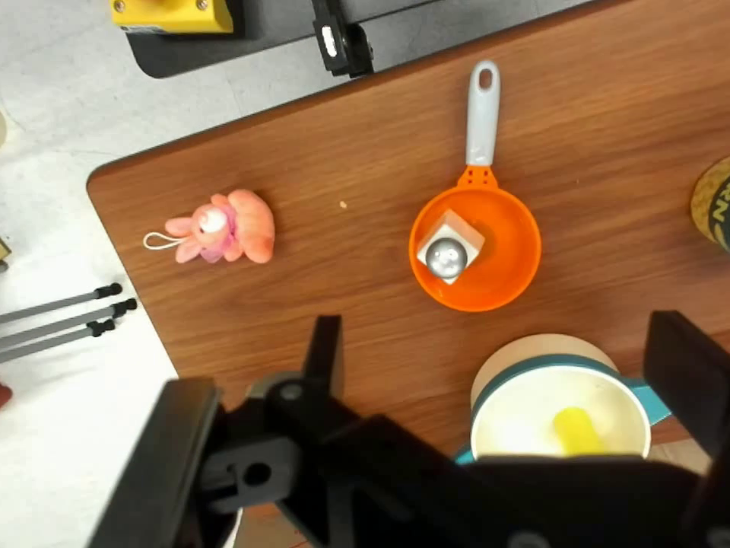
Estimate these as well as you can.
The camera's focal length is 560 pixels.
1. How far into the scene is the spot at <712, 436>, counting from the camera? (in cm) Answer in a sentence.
The spot at <712, 436> is at a depth of 12.6 cm.
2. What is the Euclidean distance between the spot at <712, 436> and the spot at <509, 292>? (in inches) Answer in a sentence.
The actual distance between the spot at <712, 436> and the spot at <509, 292> is close to 10.6 in.
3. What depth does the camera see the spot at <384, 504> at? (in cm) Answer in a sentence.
The spot at <384, 504> is at a depth of 8.4 cm.
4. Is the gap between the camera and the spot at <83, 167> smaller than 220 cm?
Yep
